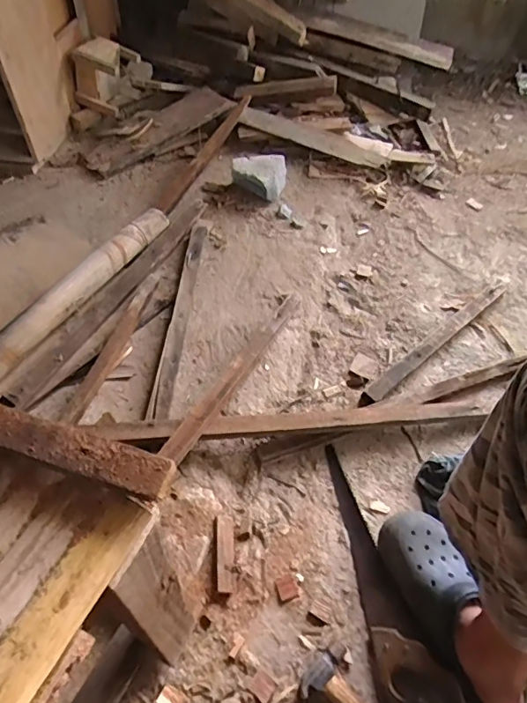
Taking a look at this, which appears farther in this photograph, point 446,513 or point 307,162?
point 307,162

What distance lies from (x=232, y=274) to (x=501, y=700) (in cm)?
84.1

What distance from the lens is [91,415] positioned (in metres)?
0.871

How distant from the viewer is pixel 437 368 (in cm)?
99.4

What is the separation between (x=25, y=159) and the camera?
133.1 centimetres

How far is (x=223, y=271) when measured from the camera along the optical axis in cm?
109.4

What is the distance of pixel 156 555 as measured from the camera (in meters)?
0.418

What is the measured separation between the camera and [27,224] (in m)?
1.153

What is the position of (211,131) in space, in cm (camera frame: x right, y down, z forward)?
(-14.4, -61.2, 139.6)

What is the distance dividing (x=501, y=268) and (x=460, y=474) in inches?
29.50

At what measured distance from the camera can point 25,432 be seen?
371 millimetres

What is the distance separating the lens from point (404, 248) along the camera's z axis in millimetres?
1193

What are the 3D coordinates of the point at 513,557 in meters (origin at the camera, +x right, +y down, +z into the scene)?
(0.231, 0.190, 0.464)

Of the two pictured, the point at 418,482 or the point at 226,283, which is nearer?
the point at 418,482

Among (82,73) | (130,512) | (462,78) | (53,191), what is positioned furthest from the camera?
(462,78)

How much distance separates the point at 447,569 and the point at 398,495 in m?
0.161

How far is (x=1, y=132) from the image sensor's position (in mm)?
1410

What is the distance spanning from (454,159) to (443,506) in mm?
1146

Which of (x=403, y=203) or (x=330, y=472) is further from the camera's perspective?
(x=403, y=203)

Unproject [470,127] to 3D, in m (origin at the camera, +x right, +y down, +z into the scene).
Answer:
(0.631, -0.684, 1.530)

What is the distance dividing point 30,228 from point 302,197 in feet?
2.137

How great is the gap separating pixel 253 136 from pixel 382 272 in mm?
546

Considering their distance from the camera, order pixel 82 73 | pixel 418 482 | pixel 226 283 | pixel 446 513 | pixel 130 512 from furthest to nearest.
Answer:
pixel 82 73 > pixel 226 283 > pixel 418 482 > pixel 446 513 > pixel 130 512
